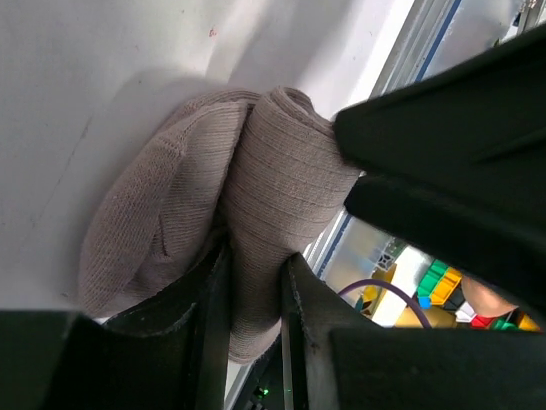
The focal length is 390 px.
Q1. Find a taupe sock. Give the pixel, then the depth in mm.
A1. x=266, y=179, 116 mm

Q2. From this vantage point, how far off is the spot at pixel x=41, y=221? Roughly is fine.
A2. 91 mm

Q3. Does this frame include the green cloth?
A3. no

